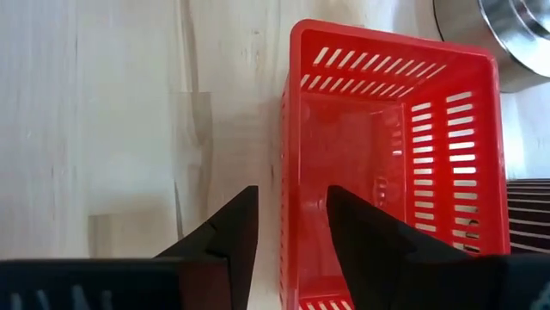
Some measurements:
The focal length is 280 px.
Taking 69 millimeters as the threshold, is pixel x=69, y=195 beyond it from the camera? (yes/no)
yes

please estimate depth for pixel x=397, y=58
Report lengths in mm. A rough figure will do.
~136 millimeters

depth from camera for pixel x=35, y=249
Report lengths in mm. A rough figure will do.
~134 millimeters

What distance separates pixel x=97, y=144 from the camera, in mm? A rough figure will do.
~145 millimeters

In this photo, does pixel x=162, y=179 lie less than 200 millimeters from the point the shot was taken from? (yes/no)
yes

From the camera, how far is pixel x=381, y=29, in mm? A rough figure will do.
~196 millimeters

